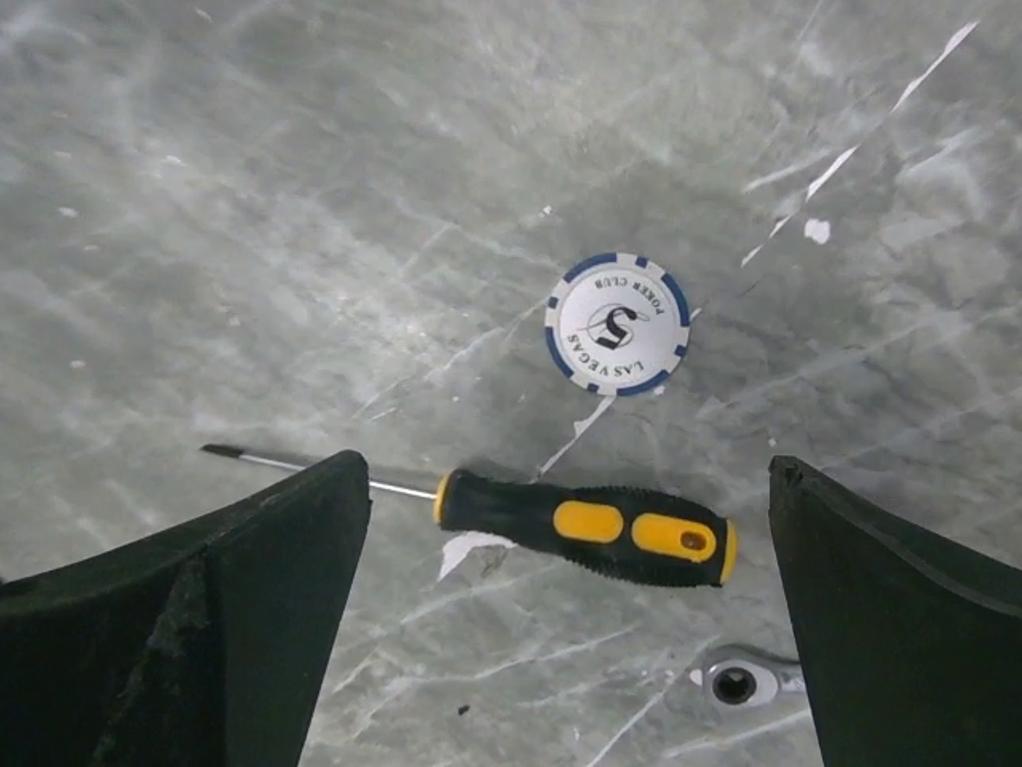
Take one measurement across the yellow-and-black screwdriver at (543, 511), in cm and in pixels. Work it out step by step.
Actual size ≈ 8.3 cm
Opposite edges: (439, 485), (734, 559)
Size in the image = sqrt((734 - 439)^2 + (559 - 485)^2) = 304 px
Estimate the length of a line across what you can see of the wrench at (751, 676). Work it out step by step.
Actual size ≈ 1.8 cm
Opposite edges: (747, 646), (755, 705)
Size in the image = sqrt((755 - 747)^2 + (705 - 646)^2) = 60 px
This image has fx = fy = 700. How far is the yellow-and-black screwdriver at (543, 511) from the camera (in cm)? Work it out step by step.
Distance = focal length * actual size / size in the image = 700 * 8.3 / 304 = 19.1 cm
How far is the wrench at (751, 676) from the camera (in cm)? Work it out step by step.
Distance = focal length * actual size / size in the image = 700 * 1.8 / 60 = 21.0 cm
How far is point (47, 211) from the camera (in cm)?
19.5
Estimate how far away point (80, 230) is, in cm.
19.6
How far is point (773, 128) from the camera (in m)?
0.180
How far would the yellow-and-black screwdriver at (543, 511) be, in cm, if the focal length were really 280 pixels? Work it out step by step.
Distance = focal length * actual size / size in the image = 280 * 8.3 / 304 = 7.6 cm
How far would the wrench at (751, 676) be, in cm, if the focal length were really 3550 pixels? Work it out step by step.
Distance = focal length * actual size / size in the image = 3550 * 1.8 / 60 = 106.5 cm
